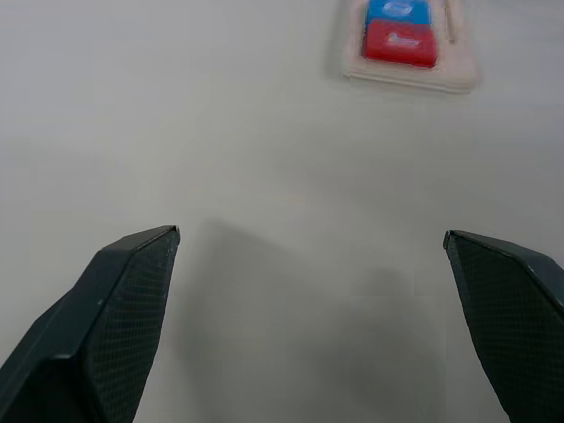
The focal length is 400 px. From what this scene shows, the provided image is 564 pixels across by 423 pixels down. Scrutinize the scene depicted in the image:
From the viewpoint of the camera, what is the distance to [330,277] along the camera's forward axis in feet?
0.373

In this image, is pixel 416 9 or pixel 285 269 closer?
pixel 285 269

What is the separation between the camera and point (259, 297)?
4.30 inches

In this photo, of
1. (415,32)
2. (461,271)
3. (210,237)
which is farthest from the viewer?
(415,32)

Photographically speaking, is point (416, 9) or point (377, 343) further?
point (416, 9)

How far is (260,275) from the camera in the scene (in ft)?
0.372

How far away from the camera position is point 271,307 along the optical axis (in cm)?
10.8

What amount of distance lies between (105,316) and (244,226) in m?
0.066

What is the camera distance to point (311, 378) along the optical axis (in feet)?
0.318

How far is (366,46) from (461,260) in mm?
117

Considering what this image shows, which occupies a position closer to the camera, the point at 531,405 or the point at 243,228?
the point at 531,405

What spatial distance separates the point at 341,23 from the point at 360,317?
0.548ft

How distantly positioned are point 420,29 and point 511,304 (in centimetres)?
14.7

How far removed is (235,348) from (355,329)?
0.105 ft

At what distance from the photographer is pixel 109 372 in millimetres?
62

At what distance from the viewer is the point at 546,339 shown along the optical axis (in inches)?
2.47

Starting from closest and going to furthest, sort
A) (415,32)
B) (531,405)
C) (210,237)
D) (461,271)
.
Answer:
(531,405) → (461,271) → (210,237) → (415,32)

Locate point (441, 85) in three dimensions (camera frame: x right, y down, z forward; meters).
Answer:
(0.070, -0.056, 0.172)

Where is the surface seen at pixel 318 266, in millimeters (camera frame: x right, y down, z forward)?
(11, 16, 116)

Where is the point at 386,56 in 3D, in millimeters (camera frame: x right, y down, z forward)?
(46, -68, 172)

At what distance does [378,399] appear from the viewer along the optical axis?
9.2 centimetres

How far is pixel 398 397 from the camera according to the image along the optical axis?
3.61 inches

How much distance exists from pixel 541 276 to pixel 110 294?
7.2cm
